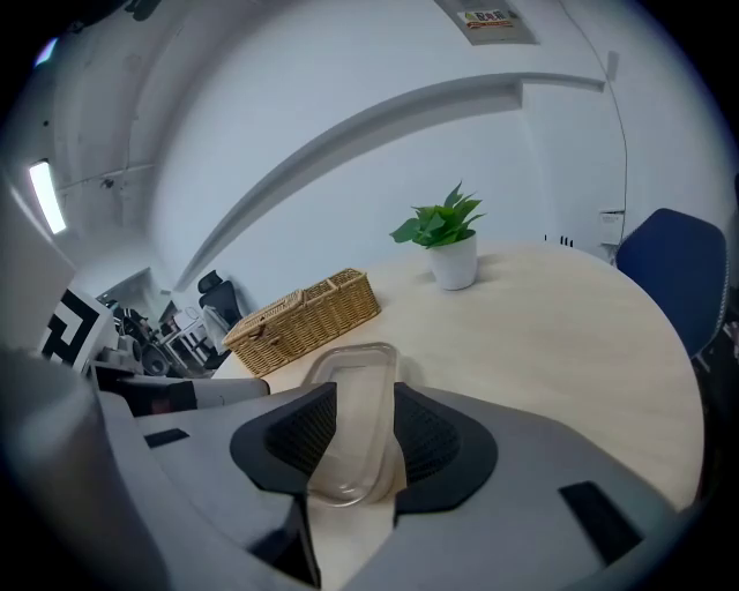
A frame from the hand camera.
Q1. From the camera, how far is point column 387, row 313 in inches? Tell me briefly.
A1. Point column 387, row 313 lies at roughly 13 in from the camera.

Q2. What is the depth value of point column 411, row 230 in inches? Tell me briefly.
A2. Measured from the camera, point column 411, row 230 is 13 in away.

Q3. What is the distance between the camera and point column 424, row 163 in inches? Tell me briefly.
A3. Seen from the camera, point column 424, row 163 lies at a depth of 31 in.

